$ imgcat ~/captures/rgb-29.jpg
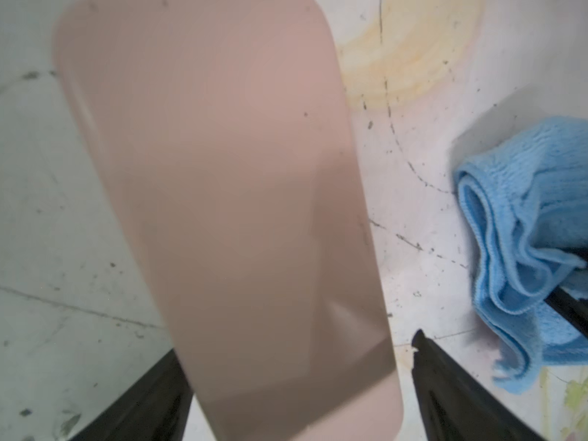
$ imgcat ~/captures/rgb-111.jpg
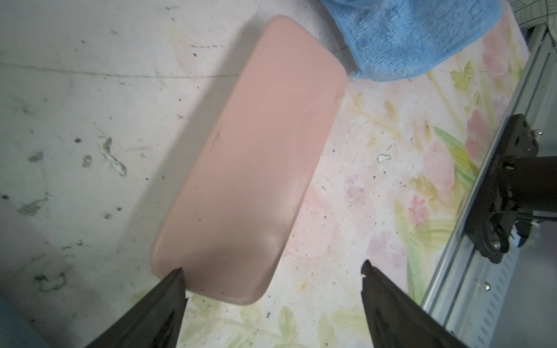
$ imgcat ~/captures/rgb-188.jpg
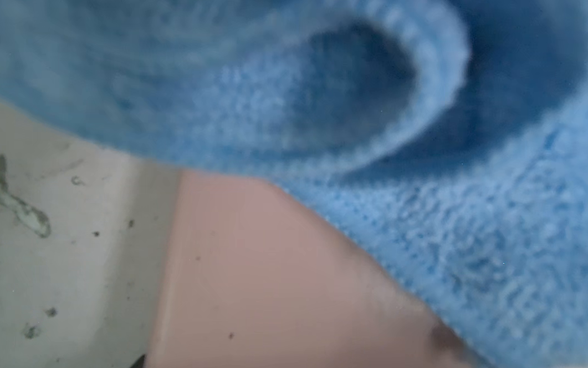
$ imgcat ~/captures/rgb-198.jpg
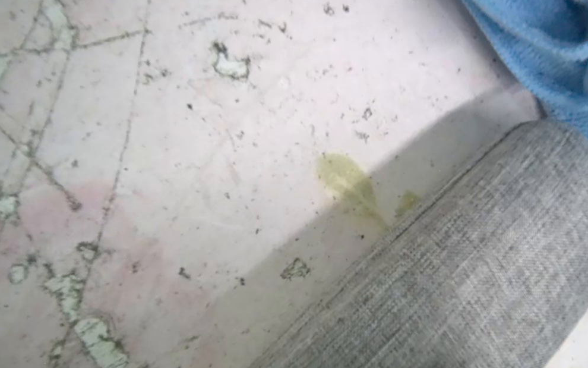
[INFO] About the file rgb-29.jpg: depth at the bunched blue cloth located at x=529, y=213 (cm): 12.3
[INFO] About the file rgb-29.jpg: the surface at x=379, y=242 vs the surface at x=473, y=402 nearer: surface at x=473, y=402
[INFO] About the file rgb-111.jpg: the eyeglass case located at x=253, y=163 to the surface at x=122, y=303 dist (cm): 10.7
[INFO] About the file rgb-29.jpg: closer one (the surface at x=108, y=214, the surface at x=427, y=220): surface at x=108, y=214
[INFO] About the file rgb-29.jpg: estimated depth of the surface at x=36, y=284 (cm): 7.9
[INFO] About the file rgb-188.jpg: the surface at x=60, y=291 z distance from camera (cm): 9.8
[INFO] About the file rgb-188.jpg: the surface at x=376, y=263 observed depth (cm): 7.5
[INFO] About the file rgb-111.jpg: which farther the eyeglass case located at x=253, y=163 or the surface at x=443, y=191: surface at x=443, y=191
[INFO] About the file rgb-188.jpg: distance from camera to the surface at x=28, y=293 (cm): 9.8
